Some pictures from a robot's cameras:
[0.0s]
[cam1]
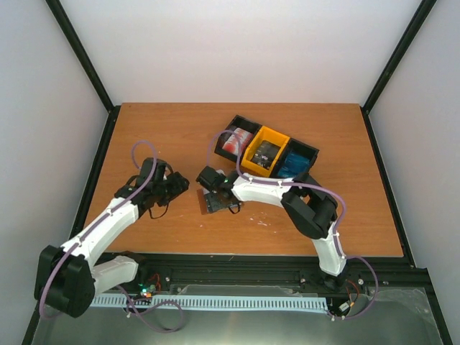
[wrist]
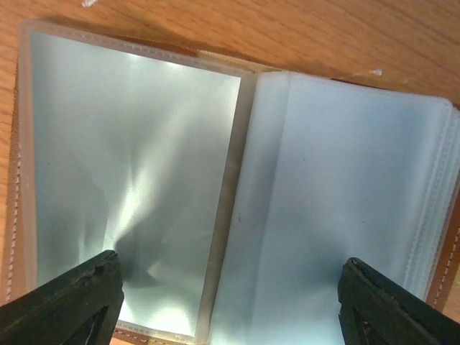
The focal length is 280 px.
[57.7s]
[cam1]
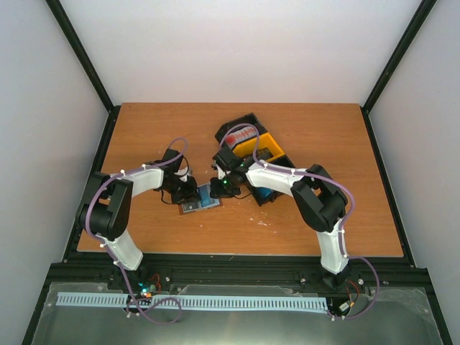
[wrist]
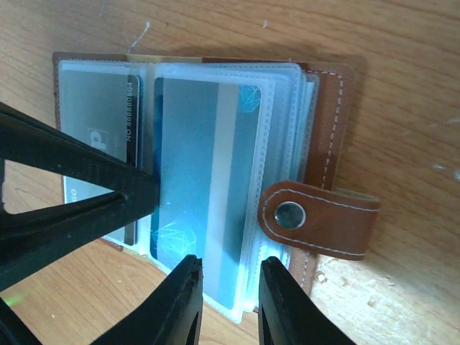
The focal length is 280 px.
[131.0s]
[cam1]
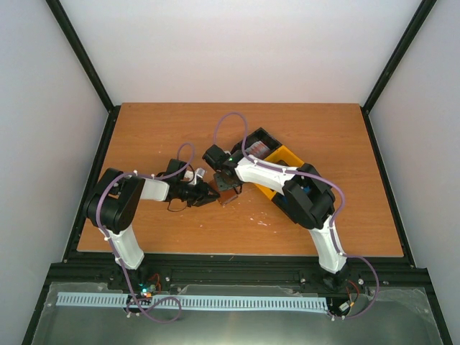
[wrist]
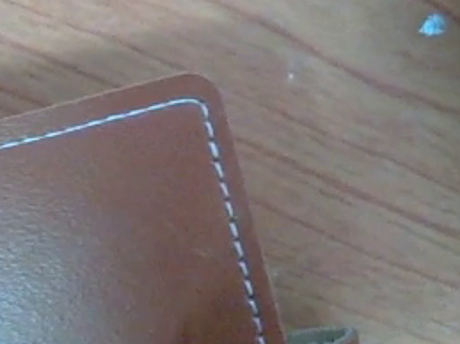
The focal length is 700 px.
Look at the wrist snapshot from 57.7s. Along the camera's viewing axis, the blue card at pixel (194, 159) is 0.111 m out.
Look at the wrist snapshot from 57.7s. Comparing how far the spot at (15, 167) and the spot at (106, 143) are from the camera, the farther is the spot at (15, 167).
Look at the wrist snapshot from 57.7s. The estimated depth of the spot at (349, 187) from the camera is 0.100 m.
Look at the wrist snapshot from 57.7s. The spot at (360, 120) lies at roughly 0.095 m from the camera.
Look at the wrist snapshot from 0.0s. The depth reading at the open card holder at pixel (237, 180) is 0.096 m.
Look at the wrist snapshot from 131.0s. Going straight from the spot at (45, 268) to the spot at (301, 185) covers 0.045 m.
